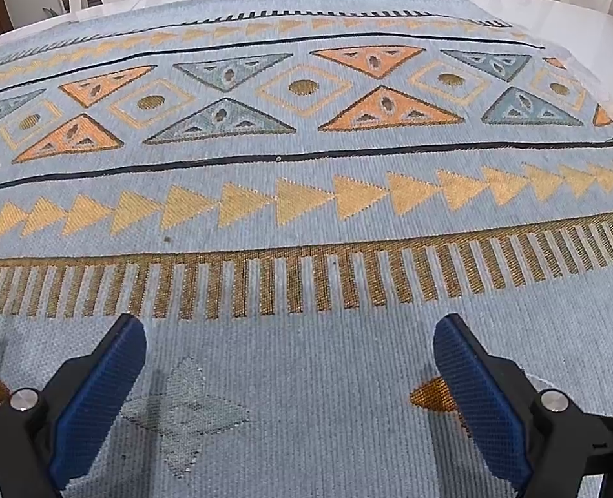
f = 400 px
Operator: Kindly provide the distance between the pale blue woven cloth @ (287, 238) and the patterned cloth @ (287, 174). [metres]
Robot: 0.040 m
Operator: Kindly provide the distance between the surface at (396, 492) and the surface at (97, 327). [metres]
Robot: 0.126 m
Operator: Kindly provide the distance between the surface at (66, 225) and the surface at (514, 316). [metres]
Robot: 0.211 m
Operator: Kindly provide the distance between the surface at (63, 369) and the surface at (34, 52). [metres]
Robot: 0.388 m
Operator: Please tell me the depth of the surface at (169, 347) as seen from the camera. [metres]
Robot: 0.140 m
